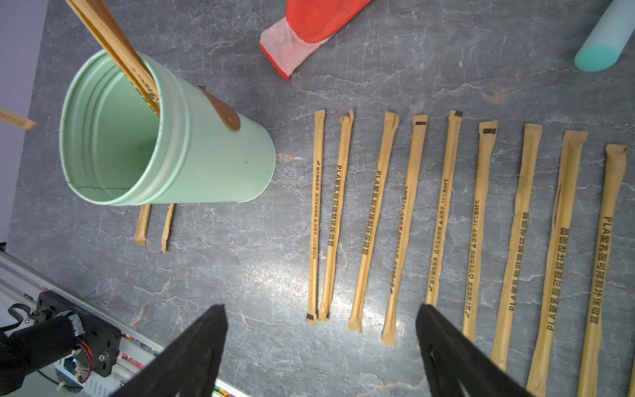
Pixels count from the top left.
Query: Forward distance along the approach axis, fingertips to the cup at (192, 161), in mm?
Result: 97
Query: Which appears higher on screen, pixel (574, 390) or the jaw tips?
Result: the jaw tips
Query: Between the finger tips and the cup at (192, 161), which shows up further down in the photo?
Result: the finger tips
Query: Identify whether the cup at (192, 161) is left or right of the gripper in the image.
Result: left
